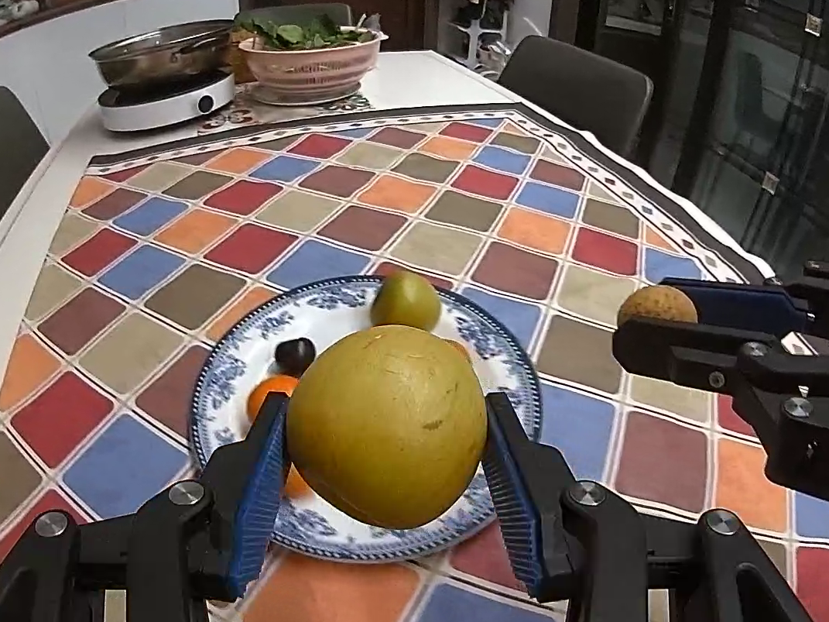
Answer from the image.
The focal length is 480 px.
If this image were displayed normally, would the part of the steel pan at (163, 73) show up on the left or right half?
Left.
Measured horizontally, which side edge of the photo is a shorter distance from the steel pan at (163, 73): left or right?
Left.
